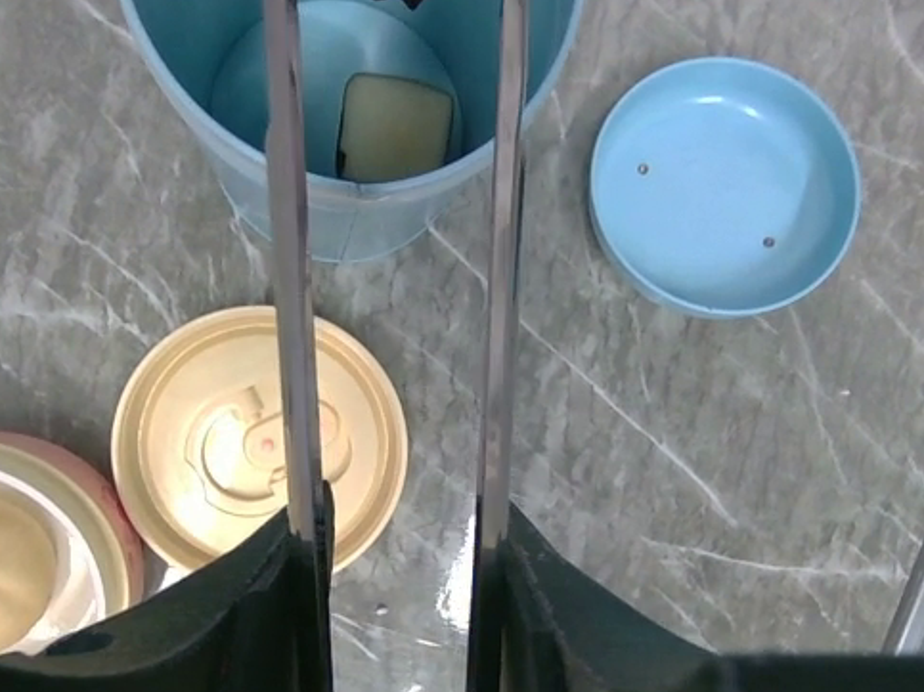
Q: depth from camera for the blue lid
Give it in cm.
A: 32.9 centimeters
Q: Planning a pinch grasp on the blue lid: how wide is it? Give it in cm.
A: 11.1 centimeters
